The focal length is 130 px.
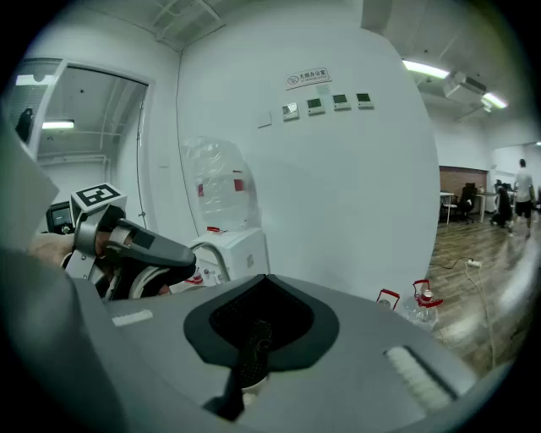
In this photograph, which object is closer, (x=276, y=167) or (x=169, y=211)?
(x=276, y=167)

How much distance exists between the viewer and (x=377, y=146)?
42.8 centimetres

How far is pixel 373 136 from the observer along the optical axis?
0.42 m

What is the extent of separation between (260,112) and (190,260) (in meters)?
0.75

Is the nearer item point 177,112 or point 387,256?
point 387,256

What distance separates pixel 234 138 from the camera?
2.186 ft

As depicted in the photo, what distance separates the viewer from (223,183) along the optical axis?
50.8cm

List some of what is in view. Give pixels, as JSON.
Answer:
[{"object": "narrow dark ribbed strip", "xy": [251, 351]}]

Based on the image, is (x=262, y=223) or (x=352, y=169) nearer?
(x=352, y=169)

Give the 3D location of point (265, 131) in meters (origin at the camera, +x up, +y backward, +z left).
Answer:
(0.436, -0.597, 0.029)

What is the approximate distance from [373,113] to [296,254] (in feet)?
2.66

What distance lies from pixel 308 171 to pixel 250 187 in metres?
0.32

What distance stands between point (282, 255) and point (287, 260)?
0.126 feet

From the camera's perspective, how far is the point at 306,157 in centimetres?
55.9

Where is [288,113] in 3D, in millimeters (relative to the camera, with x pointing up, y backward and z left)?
(504, -534, -86)

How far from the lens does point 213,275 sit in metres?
0.52

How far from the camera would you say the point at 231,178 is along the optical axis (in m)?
0.52

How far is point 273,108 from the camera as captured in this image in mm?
552
